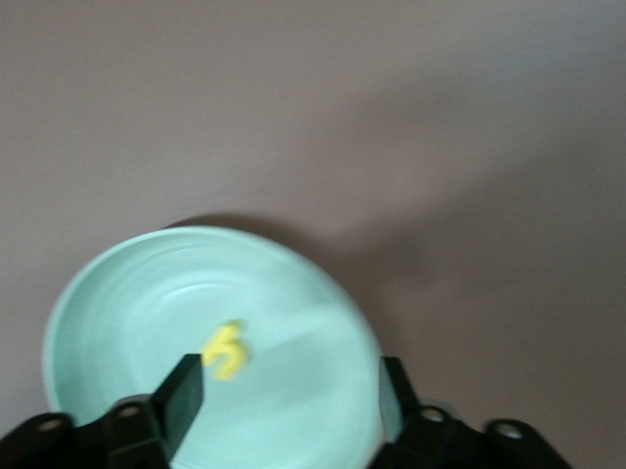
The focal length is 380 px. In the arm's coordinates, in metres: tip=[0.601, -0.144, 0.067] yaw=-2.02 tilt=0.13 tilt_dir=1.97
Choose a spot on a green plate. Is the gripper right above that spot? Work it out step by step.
Green plate: pixel (286, 344)
Going straight down, the gripper lands at: (307, 322)
Offset right in the picture ≈ -0.015 m
Offset up in the picture ≈ -0.016 m
Picture right, in the arm's axes = (cos(yaw), sin(yaw)) = (cos(-2.02), sin(-2.02)) = (-0.434, -0.901)
Picture up, in the arm's axes = (-sin(yaw), cos(yaw)) = (0.901, -0.434)
Move = offset right · picture right + offset up · picture up = -0.015 · (-0.434, -0.901) + (-0.016) · (0.901, -0.434) = (-0.008, 0.020) m
Goal = tip + move = (0.601, -0.144) + (-0.008, 0.020) = (0.593, -0.124) m
Distance to move = √((-0.008)² + 0.020²) = 0.022 m
Lined up (within 0.02 m)? 0.022 ≥ 0.02, so no
